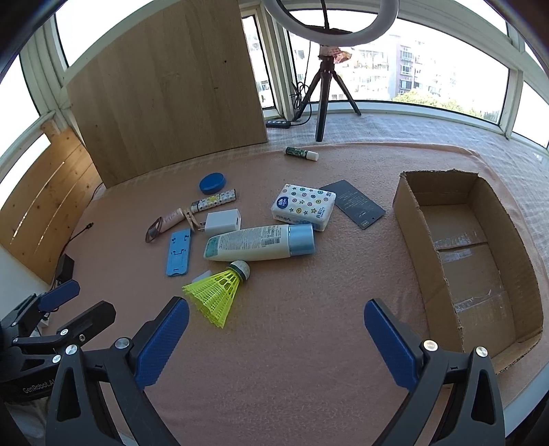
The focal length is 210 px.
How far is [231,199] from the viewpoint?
338 millimetres

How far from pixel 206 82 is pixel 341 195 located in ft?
1.187

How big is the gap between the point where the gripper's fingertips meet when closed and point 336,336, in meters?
0.114

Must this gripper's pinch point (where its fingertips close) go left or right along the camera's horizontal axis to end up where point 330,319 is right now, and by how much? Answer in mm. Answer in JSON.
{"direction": "right", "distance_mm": 58}

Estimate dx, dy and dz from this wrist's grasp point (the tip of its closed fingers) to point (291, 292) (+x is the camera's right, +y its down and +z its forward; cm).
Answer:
(1.8, 2.6, 10.8)

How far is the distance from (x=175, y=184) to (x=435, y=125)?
2.345ft

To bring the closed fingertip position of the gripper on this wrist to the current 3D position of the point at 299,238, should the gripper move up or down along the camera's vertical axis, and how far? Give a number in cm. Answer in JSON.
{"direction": "up", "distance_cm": 3.6}

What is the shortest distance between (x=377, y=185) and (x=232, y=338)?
0.306 metres

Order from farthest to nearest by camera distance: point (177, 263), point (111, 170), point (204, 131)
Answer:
point (111, 170)
point (204, 131)
point (177, 263)

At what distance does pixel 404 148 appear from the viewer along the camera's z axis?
35.6 cm

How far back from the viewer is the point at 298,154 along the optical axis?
0.374 meters

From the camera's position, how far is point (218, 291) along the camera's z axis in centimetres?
20.8

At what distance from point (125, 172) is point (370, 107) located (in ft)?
2.385

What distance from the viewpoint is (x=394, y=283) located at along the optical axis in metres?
0.216

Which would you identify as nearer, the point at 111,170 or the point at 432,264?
the point at 432,264

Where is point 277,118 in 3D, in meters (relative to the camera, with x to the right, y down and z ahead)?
(0.004, -0.324, 0.509)

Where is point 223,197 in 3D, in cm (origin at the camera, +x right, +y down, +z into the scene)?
(-8.6, -6.7, 33.9)

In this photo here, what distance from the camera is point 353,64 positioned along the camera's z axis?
40.0 centimetres

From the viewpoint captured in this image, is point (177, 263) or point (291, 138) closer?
point (177, 263)

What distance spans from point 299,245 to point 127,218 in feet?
1.285

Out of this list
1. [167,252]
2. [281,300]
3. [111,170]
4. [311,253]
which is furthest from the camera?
[111,170]

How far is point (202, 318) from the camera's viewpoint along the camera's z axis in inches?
9.25

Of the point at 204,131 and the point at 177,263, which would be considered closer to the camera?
the point at 177,263

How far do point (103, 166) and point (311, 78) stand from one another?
64.7 cm

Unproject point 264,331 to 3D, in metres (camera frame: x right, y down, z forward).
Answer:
(-0.012, 0.102, 0.215)

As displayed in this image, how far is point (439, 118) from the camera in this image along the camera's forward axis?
433 mm

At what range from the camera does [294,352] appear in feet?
0.645
